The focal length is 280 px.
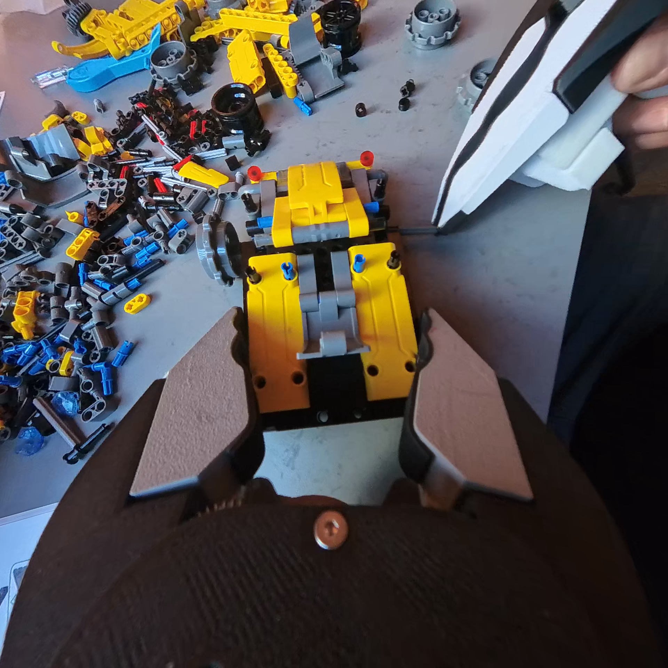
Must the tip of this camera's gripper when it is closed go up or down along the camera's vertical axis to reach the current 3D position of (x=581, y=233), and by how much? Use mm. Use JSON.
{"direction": "up", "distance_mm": 41}

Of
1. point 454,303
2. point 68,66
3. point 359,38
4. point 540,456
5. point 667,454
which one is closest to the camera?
point 540,456

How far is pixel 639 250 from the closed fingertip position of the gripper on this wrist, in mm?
274

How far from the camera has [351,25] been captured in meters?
0.202

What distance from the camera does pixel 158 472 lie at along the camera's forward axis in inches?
2.45

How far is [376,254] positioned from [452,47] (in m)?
0.203

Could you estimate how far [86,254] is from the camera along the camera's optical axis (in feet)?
0.609

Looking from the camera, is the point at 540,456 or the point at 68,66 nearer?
the point at 540,456

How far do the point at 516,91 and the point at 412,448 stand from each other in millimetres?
180

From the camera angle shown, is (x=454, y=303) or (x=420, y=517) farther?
(x=454, y=303)

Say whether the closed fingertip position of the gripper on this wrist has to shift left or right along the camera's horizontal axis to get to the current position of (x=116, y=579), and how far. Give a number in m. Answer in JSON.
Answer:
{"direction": "left", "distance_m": 0.036}

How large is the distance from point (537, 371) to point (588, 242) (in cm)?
18.6

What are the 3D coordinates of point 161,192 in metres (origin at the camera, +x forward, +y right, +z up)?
(0.194, -0.119, 0.098)

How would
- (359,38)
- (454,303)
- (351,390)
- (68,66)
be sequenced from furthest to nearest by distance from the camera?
1. (68,66)
2. (359,38)
3. (454,303)
4. (351,390)

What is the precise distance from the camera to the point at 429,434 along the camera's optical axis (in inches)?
2.78

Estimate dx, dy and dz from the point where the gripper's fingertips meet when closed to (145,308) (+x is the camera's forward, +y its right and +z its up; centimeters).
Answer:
(2.6, -12.0, 0.1)

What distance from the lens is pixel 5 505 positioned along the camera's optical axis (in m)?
0.153

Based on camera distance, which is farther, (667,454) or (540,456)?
(667,454)

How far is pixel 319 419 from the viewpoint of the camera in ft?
0.386

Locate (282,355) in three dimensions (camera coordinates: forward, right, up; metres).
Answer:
(0.119, -0.022, -0.009)

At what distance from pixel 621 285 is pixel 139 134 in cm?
40.6

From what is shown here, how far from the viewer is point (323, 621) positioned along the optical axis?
40 mm

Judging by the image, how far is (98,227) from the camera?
194 millimetres

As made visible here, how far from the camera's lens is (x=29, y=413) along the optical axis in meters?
0.162

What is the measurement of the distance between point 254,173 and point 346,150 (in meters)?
0.072

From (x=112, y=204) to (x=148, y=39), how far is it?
160 millimetres

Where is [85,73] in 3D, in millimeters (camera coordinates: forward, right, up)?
(238, -211, 221)
